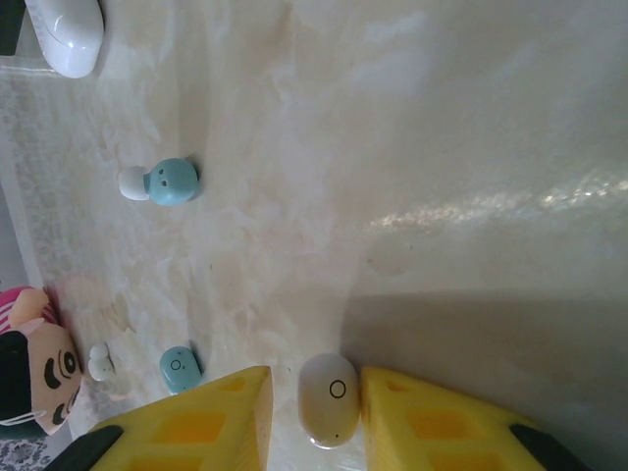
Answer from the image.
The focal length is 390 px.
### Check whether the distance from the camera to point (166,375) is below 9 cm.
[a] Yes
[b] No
[b]

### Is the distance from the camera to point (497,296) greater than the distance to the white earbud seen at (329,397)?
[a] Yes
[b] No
[b]

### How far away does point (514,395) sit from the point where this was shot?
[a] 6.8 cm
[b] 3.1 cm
[a]

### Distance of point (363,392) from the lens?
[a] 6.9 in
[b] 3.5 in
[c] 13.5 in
[b]

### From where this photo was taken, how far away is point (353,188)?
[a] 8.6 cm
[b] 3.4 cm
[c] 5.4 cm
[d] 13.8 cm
[a]

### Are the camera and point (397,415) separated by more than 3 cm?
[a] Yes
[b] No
[a]

